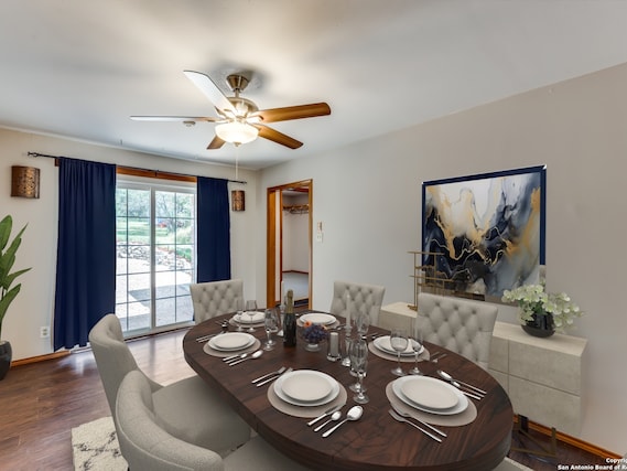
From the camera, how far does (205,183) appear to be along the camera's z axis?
14.5 feet

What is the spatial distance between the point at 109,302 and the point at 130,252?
706 mm

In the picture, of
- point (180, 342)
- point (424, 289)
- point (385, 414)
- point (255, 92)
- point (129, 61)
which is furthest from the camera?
point (180, 342)

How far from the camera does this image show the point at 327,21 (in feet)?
4.99

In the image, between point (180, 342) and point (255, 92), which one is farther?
point (180, 342)

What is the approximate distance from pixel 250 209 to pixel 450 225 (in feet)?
10.9

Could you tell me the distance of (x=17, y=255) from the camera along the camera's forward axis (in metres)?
3.04

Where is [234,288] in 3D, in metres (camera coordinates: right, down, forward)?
(-0.77, 0.51, 2.79)

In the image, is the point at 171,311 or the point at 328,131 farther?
the point at 171,311

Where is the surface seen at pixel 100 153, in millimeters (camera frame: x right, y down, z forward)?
(-2694, -1028, 3562)

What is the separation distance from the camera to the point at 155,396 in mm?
1638

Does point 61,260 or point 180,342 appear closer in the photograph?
point 61,260

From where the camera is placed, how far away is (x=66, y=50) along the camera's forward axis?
1.68m

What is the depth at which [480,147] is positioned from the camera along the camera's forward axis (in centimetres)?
261

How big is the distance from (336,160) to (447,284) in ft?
6.53

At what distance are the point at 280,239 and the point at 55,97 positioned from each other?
361cm

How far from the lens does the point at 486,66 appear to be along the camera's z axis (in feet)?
6.54

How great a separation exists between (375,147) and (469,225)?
135 centimetres

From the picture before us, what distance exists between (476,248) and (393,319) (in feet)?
3.09

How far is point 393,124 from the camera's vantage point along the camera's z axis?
9.84 feet

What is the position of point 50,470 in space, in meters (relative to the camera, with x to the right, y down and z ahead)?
(-1.64, 1.46, 1.73)

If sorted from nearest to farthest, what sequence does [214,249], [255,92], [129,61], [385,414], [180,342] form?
[385,414] → [129,61] → [255,92] → [180,342] → [214,249]

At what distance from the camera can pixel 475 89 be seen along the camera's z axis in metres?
2.31
